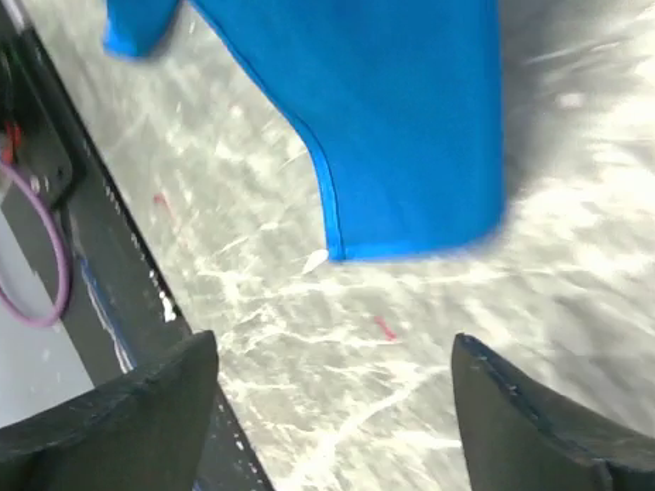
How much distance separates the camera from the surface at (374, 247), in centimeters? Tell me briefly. About 26.5 cm.
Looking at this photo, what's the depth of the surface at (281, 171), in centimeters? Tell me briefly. Somewhere near 29.5 cm.
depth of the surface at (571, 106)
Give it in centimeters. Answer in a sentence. The depth is 21.0 cm.
